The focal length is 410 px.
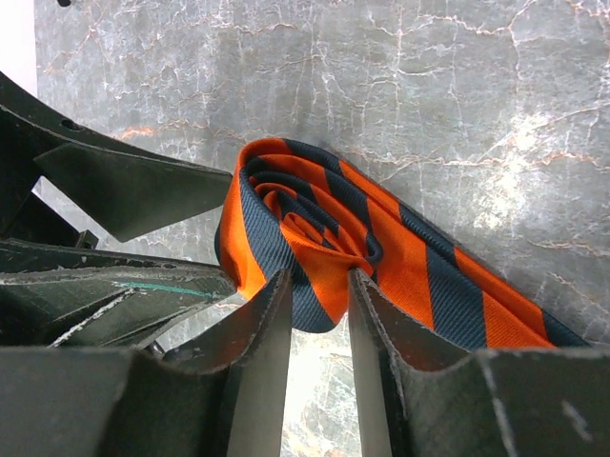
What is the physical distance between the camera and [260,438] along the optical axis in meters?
0.076

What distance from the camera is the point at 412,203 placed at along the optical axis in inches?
6.13

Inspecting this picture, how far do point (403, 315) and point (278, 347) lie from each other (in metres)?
0.032

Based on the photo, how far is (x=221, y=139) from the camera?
23.9 cm

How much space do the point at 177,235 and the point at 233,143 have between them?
9.4 cm

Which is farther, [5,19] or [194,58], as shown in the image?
[5,19]

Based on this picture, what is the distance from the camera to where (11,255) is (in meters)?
0.135

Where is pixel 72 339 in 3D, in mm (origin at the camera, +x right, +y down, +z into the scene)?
(-86, 41, 157)

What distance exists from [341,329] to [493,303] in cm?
7.9

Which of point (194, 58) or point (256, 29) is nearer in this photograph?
point (256, 29)

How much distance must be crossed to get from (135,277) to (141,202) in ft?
0.239

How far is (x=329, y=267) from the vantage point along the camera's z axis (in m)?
0.145

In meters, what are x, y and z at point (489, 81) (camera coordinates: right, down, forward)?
(0.059, -0.047, 0.130)

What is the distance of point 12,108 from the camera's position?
0.178m

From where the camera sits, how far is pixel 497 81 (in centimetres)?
12.8

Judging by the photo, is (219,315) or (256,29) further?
(219,315)

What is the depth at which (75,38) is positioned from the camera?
380mm

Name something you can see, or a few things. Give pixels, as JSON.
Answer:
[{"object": "orange-and-navy striped tie", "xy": [303, 214]}]
